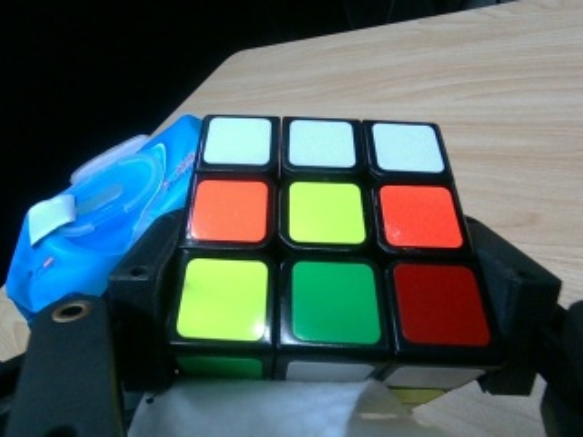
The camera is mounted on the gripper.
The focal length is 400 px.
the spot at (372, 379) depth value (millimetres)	79
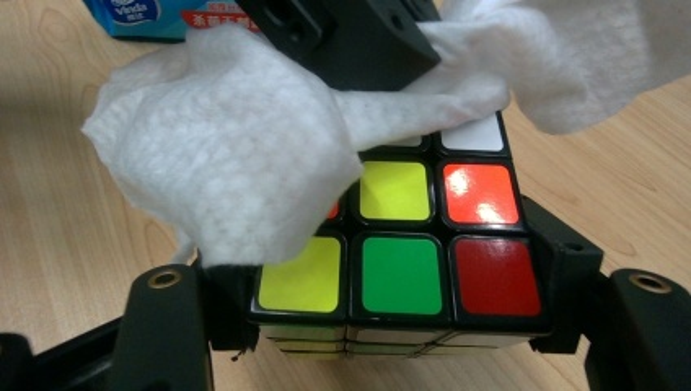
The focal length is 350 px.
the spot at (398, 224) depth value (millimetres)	74
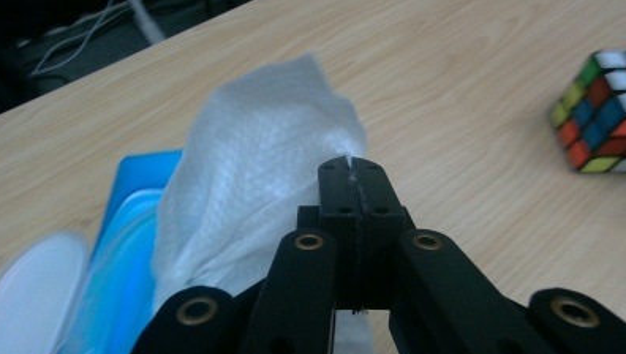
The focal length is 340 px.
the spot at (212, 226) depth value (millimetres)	124
